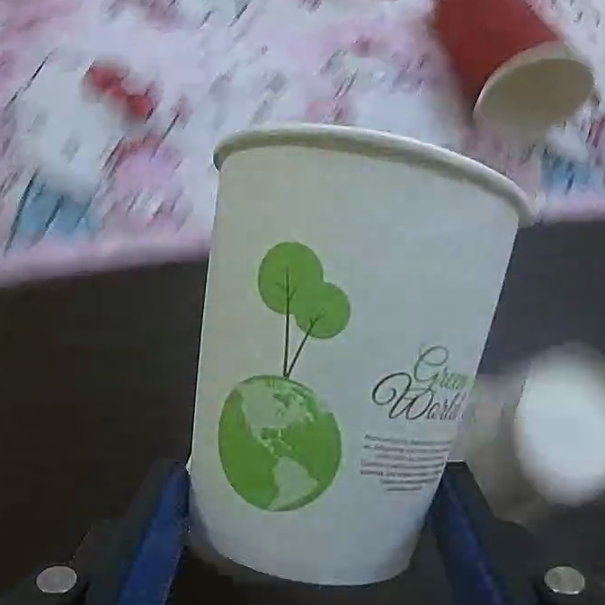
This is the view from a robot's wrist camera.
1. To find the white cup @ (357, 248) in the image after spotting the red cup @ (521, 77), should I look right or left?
left
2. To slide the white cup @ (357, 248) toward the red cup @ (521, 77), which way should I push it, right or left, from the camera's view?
right
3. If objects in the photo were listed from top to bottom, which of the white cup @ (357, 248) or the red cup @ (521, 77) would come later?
the white cup
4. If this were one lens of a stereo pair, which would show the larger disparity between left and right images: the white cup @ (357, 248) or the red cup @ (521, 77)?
the white cup
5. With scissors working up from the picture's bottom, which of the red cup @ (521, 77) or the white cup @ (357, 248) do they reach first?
the white cup
